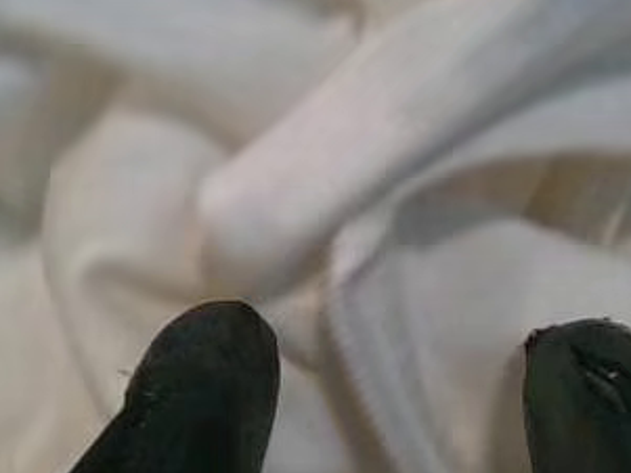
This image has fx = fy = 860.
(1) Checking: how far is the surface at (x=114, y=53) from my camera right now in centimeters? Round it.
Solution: 12 centimeters.
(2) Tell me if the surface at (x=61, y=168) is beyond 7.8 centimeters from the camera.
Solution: Yes.
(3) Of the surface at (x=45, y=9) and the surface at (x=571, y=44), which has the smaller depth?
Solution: The surface at (x=571, y=44).
